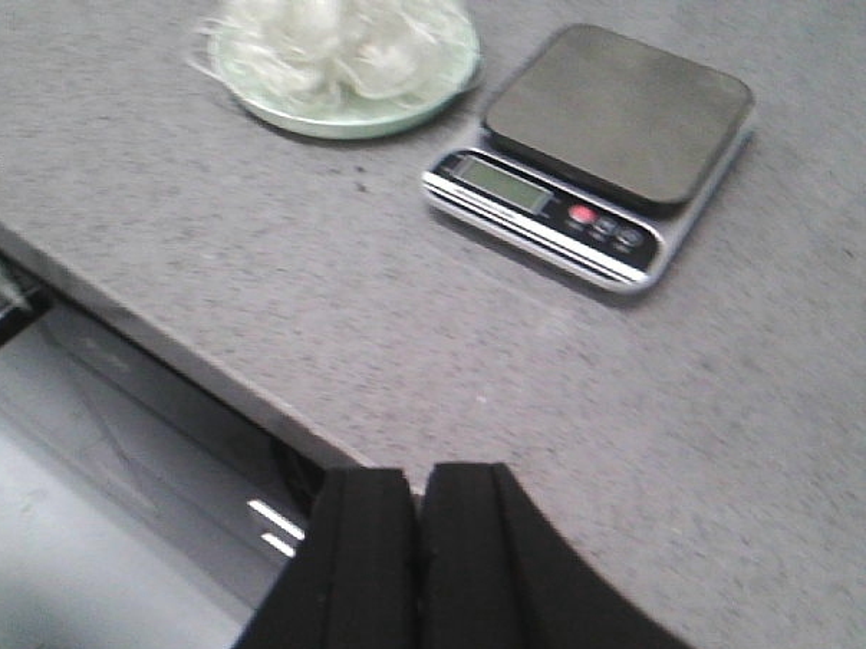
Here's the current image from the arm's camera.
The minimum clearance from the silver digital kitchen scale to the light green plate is 3.0 cm.
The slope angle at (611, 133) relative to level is 1 degree.
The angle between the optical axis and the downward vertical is 37 degrees.
